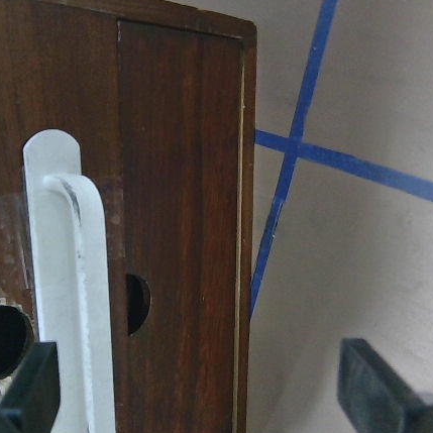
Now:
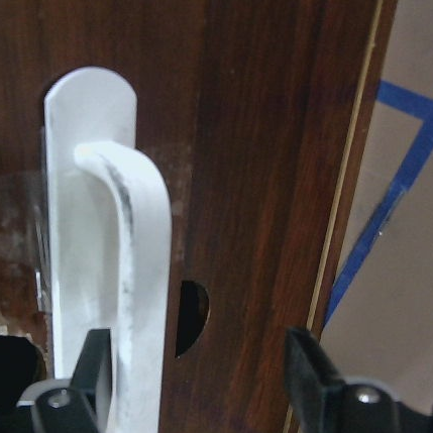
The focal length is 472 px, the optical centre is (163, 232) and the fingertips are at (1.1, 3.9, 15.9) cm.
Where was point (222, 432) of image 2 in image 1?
[177, 407]
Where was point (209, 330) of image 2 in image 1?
[153, 315]
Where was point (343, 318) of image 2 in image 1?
[263, 309]
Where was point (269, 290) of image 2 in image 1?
[197, 284]
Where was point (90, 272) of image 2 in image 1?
[58, 258]
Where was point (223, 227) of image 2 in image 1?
[153, 234]
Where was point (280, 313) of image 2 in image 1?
[209, 304]
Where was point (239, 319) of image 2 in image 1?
[176, 307]
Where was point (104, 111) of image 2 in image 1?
[59, 155]
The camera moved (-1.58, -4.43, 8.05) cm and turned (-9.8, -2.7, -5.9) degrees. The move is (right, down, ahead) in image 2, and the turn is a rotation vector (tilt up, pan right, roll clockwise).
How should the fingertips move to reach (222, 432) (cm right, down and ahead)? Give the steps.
Match in image 1: (177, 407)
Lens distortion: small
Corrected for the turn = (177, 407) rotated by (9.8, 2.7, 5.9) degrees = (185, 322)
Parallax in y = 322 - 432 = -110 px
Pixels from centre = 322 - 232 = 90 px
Depth = (focal length * move down - pixels from centre * move ahead) / parallax = (472 * (-4.43) - 90 * 8.05) / (-110) = (-2090.96 - 724.5) / (-110) = -2815.46 / (-110) = 25.6 cm
Right of the camera = (x - centre x) * depth / focal length = (222 - 163) * 25.6 / 472 = 3.2 cm
Down from the camera = (y - centre y) * depth / focal length = (432 - 232) * 25.6 / 472 = 10.8 cm
From the fingertips = (right, down, depth) - fingertips = (3.2, 10.8, 25.6) - (1.1, 3.9, 15.9) = (2.1, 6.9, 9.7) cm
If I closed now, would that point be between the fingertips? no
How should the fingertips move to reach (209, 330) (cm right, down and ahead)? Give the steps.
Match in image 1: (153, 315)
Lens distortion: small
Corrected for the turn = (153, 315) rotated by (9.8, 2.7, 5.9) degrees = (171, 233)
Parallax in y = 233 - 330 = -97 px
Pixels from centre = 233 - 232 = 1 px
Depth = (focal length * move down - pixels from centre * move ahead) / parallax = (472 * (-4.43) - 1 * 8.05) / (-97) = (-2090.96 - 8.05) / (-97) = -2099.01 / (-97) = 21.6 cm
Right of the camera = (x - centre x) * depth / focal length = (209 - 163) * 21.6 / 472 = 2.1 cm
Down from the camera = (y - centre y) * depth / focal length = (330 - 232) * 21.6 / 472 = 4.5 cm
From the fingertips = (right, down, depth) - fingertips = (2.1, 4.5, 21.6) - (1.1, 3.9, 15.9) = (1.0, 0.6, 5.7) cm
If I closed now, would that point be between the fingertips? no
